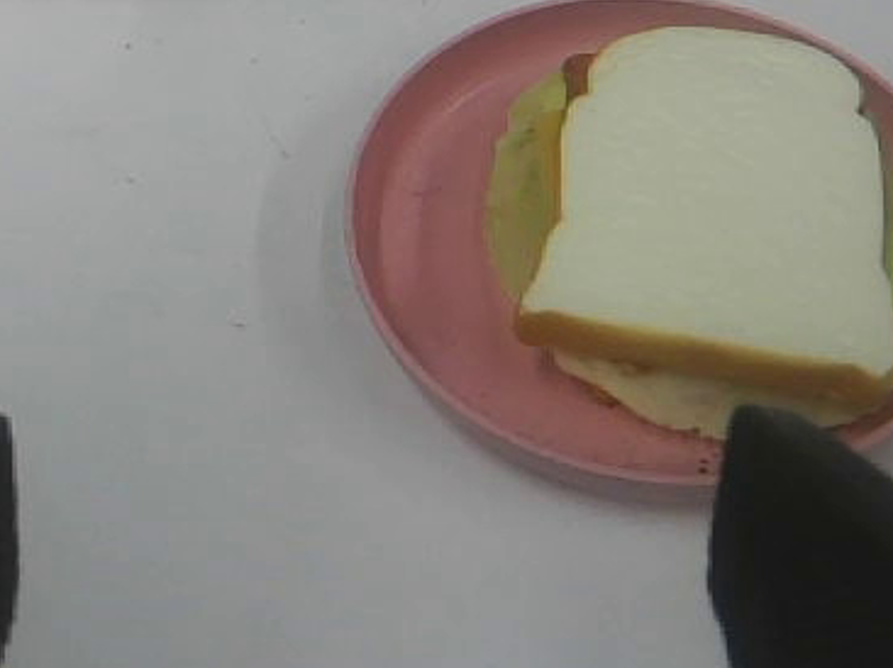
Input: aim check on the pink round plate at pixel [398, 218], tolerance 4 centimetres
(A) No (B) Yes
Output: (A) No
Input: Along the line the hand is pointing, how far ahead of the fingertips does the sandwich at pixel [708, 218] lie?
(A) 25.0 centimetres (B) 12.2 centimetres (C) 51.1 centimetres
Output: (A) 25.0 centimetres
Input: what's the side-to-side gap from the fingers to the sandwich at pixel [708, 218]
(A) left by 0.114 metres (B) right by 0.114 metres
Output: (B) right by 0.114 metres
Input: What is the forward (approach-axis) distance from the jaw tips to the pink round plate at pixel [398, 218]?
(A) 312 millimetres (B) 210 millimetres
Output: (A) 312 millimetres
